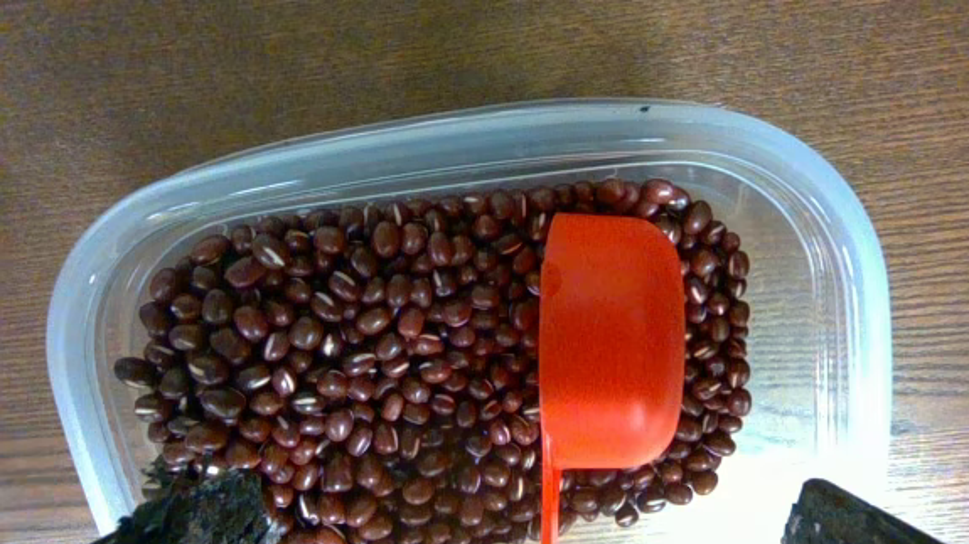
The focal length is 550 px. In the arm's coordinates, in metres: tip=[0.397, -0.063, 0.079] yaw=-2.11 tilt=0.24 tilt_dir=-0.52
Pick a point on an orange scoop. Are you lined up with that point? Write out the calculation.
Orange scoop: pixel (612, 302)
Spot straight below the gripper: (535, 421)
Error right in the image ≈ 0.015 m
Error up in the image ≈ 0.032 m
Image right, in the arm's axes = (cos(yaw), sin(yaw)) = (cos(-2.11), sin(-2.11)) = (-0.513, -0.858)
Image up, in the arm's axes = (-sin(yaw), cos(yaw)) = (0.858, -0.513)
Move = error right · image right + error up · image up = 0.015 · (-0.513, -0.858) + 0.032 · (0.858, -0.513) = (0.020, -0.029) m
New position = tip + move = (0.397, -0.063) + (0.020, -0.029) = (0.417, -0.092) m
Distance to move = √(0.020² + (-0.029)²) = 0.035 m
Lined up (within 0.02 m)? 0.035 ≥ 0.02, so no
